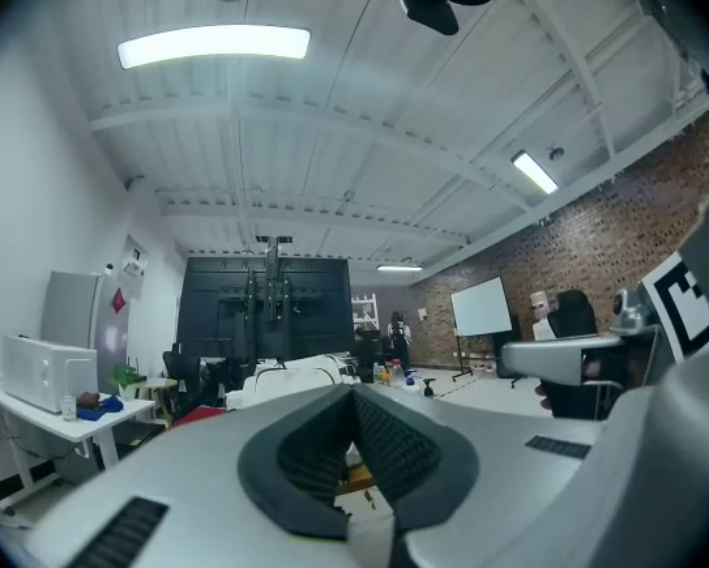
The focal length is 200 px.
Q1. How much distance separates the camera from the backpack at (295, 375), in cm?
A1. 58.1 cm

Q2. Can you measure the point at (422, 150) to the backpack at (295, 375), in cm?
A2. 227.1 cm

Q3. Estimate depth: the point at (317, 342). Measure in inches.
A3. 50.1 in

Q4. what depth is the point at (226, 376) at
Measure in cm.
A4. 181.0 cm

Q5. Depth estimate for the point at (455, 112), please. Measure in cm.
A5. 150.4 cm

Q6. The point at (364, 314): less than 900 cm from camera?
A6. yep

